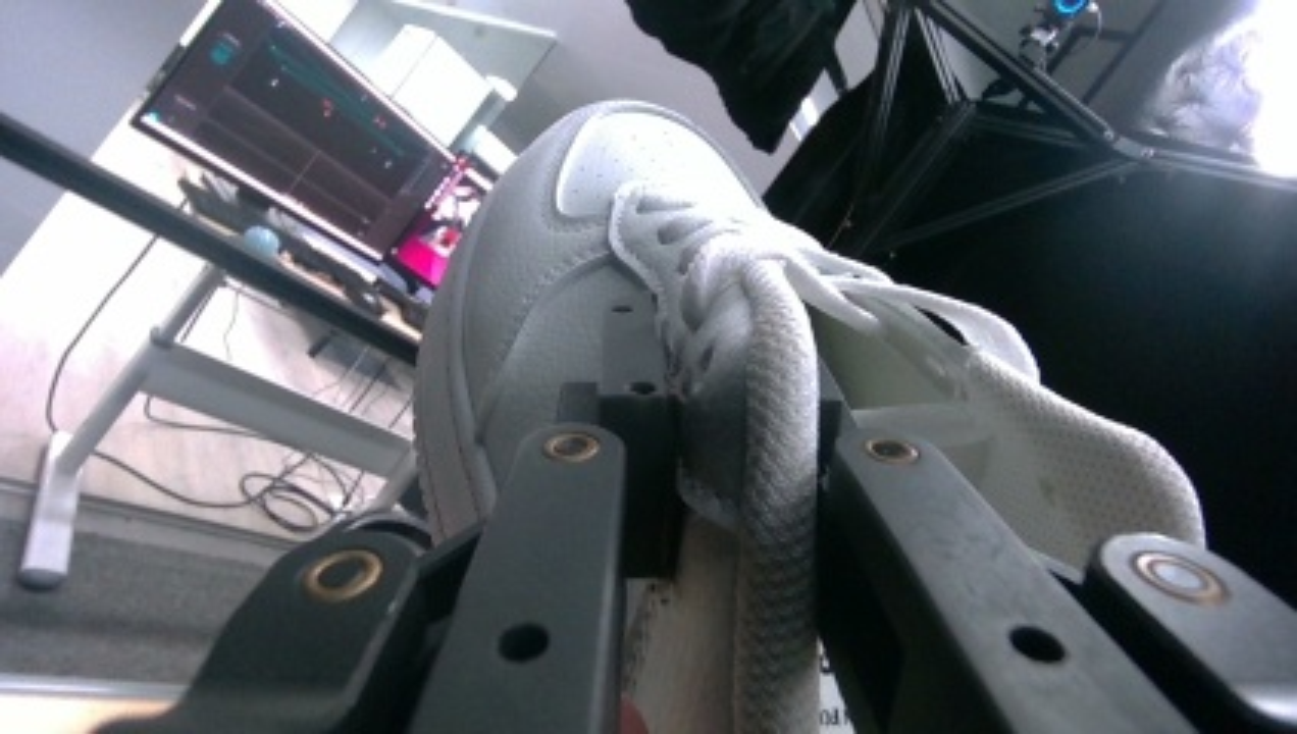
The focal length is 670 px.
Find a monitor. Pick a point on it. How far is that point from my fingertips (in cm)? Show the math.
Where the fingertips would meet: at (677, 338), depth ≈ 10.8 cm
Monitor: at (258, 105), depth ≈ 137.7 cm
Forward = object depth - fingertip depth = 137.7 - 10.8 = 126.9 cm
Right of the fingertips ≈ -82.0 cm
Down from the fingertips ≈ -54.4 cm
Straight-line distance = sqrt(forward^2 + right^2 + down^2) = sqrt(126.9^2 + (-82.0)^2 + (-54.4)^2) = 160.6 cm
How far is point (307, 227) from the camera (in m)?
1.597
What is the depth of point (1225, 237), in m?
1.460
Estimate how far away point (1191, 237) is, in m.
1.496
